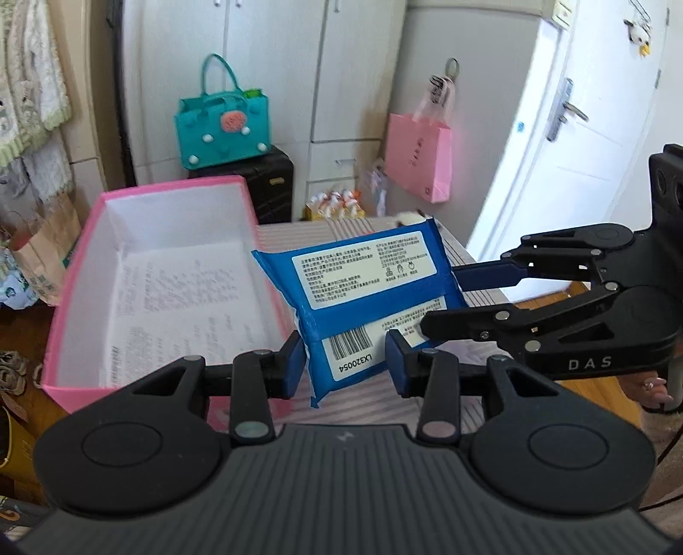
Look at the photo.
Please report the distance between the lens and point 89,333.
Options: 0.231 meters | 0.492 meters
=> 0.231 meters
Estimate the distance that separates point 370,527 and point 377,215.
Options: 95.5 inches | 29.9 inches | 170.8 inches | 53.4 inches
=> 53.4 inches
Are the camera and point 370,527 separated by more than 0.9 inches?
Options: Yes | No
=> Yes
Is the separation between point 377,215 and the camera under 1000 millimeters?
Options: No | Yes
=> No
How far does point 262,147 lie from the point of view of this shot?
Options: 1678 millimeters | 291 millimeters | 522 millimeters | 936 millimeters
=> 936 millimeters
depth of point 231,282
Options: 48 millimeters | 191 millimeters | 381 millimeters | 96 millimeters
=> 381 millimeters
